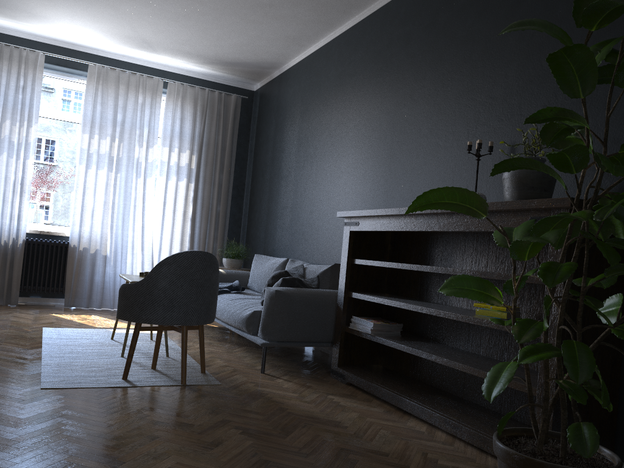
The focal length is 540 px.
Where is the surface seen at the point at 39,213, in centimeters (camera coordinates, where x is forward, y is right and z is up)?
(608, -306, 33)

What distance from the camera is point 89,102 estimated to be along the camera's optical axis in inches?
242

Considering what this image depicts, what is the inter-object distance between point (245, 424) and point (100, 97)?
487 cm

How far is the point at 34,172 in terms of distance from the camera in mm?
6257

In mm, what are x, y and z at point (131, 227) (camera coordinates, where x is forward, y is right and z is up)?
(6343, -2114, 176)

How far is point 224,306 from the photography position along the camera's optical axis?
4509mm

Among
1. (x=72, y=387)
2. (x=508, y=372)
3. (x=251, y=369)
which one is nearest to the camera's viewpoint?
(x=508, y=372)

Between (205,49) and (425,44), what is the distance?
2987 millimetres

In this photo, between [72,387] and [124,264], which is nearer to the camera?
[72,387]

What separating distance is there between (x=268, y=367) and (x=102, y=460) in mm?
1965

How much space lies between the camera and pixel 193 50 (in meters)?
6.06

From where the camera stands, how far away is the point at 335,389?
3.46 meters

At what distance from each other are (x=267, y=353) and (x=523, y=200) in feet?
8.86

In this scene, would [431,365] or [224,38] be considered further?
[224,38]

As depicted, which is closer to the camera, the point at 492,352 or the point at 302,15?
the point at 492,352

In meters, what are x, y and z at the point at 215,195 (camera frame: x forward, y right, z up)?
(6.76, -1.21, 0.58)

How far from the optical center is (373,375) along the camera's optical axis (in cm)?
357

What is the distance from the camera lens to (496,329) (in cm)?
298

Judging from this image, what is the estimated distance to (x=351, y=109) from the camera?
478 centimetres

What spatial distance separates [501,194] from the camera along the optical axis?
3101 millimetres

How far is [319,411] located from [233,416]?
0.50m

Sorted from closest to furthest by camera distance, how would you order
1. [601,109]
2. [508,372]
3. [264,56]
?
[508,372] → [601,109] → [264,56]

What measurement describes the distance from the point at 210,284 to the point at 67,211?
388 cm
